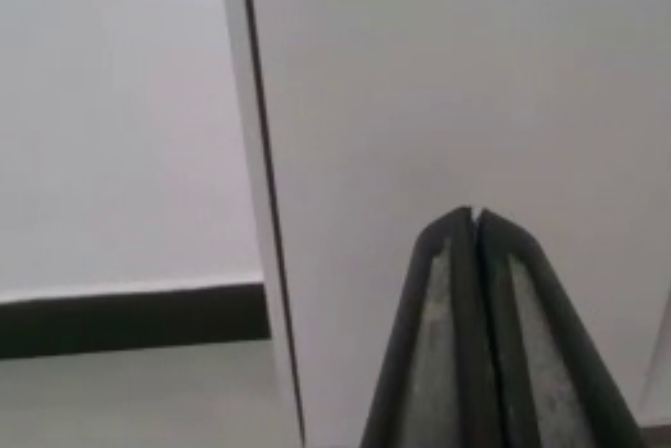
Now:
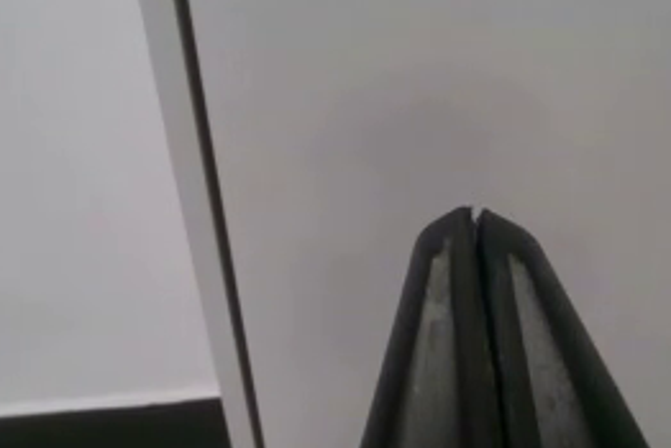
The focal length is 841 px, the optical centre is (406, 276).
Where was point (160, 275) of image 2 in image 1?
[191, 168]
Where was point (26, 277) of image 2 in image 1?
[80, 167]
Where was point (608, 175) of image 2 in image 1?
out of view
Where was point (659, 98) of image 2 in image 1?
out of view
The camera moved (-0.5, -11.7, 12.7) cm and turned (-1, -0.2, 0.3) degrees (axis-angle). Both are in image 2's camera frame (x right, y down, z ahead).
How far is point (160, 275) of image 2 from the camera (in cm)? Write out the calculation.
Same point in image 1: (191, 168)
Lens distortion: small
Without the rotation = (191, 168) rotated by (1, 0.2, -0.3) degrees = (193, 154)
Disparity in y = 154 − 275 = -121 px
Pixels from centre = 154 − 276 = -122 px
Depth = (focal length × move down − pixels from centre × move ahead) / disparity = (841 × (-11.7) − (-122) × 12.7) / (-121) = (-9839.7 − (-1549.4)) / (-121) = -8290.3 / (-121) = 68.5 cm
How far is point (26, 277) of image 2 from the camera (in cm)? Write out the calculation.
Same point in image 1: (80, 167)
Lens distortion: small
Without the rotation = (80, 167) rotated by (1, 0.2, -0.3) degrees = (82, 154)
Disparity in y = 154 − 277 = -123 px
Pixels from centre = 154 − 276 = -122 px
Depth = (focal length × move down − pixels from centre × move ahead) / disparity = (841 × (-11.7) − (-122) × 12.7) / (-123) = (-9839.7 − (-1549.4)) / (-123) = -8290.3 / (-123) = 67.4 cm
